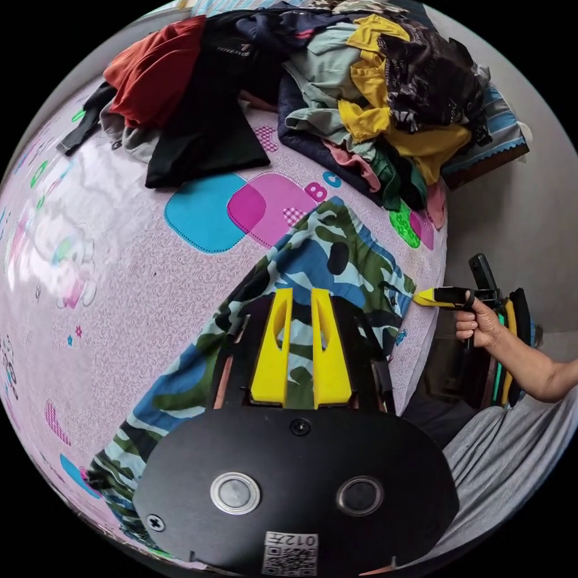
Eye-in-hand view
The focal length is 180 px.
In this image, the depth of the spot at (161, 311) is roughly 188 mm.
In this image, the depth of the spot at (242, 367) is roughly 71 mm.
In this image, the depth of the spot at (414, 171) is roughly 335 mm.
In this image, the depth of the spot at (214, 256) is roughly 222 mm.
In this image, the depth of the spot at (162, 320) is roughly 187 mm.
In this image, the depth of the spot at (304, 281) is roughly 254 mm.
